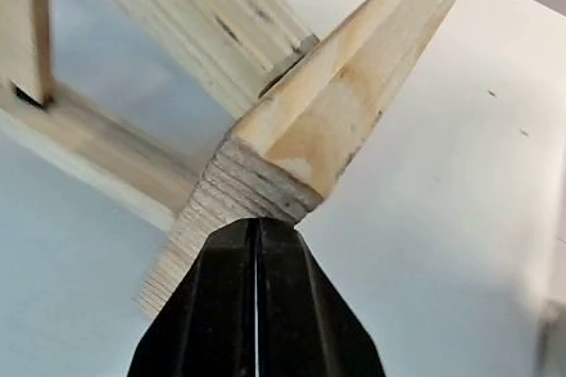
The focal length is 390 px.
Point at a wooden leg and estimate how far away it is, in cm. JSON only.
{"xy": [279, 162], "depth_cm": 8.7}
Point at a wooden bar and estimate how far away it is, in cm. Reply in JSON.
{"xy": [80, 139], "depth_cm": 16.7}
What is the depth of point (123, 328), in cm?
17.7
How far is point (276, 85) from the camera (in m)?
0.10
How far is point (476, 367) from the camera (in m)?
0.21
